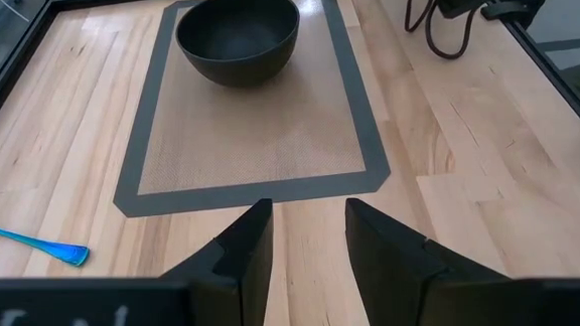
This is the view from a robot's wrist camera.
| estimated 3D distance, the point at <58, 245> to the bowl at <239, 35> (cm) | 33.2 |
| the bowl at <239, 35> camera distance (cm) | 45.0 |
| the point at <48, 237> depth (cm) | 32.5 |
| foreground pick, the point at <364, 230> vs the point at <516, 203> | point at <364, 230> |
